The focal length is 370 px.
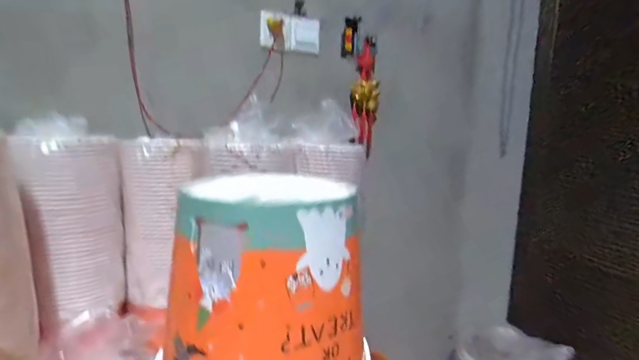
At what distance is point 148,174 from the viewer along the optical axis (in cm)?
67.4

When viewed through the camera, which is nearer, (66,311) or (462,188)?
(66,311)

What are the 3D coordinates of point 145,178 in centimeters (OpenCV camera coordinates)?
(-31.7, -0.3, 67.3)

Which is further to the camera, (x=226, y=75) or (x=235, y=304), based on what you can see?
(x=226, y=75)

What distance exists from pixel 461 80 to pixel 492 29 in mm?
225

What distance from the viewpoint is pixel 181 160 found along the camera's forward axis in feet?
2.253

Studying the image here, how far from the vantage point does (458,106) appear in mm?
1308

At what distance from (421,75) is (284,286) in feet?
4.258

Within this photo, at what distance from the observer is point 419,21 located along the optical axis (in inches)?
47.09

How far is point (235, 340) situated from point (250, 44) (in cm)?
111.9

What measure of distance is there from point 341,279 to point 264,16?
0.826 metres

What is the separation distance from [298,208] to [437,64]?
1222 millimetres

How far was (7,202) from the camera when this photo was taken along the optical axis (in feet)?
1.636

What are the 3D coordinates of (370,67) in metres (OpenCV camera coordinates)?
(0.152, -0.339, 1.117)

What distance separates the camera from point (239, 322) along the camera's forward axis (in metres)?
0.221

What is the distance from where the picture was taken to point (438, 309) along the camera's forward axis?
1.483 m

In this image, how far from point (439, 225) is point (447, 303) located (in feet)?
1.018

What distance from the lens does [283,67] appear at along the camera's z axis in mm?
991

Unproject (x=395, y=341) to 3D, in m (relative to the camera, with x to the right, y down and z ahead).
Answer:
(0.328, 0.697, 1.597)

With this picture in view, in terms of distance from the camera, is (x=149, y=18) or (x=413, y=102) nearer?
(x=149, y=18)

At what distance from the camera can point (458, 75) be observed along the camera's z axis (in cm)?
126.5

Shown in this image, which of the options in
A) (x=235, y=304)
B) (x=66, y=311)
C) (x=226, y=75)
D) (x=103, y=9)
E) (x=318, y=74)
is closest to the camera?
(x=235, y=304)

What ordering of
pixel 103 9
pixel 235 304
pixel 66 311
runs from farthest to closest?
pixel 103 9
pixel 66 311
pixel 235 304
